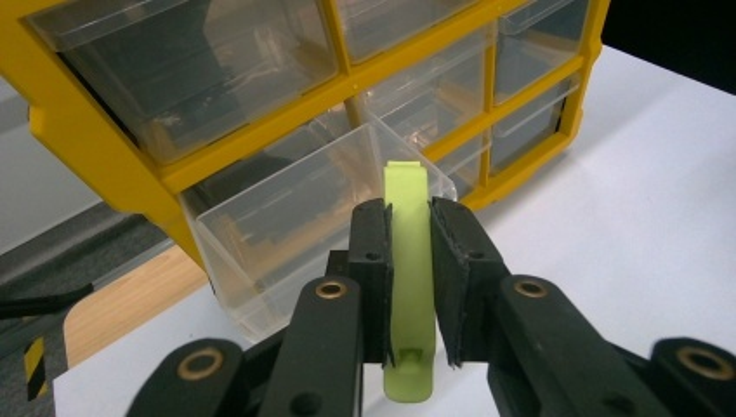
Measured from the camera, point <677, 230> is 366 mm away.
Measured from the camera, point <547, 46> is 323 mm away.
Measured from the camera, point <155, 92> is 177 mm away.
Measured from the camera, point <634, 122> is 454 mm away.
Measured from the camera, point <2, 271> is 1255 mm away.
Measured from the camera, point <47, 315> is 1177 mm away.
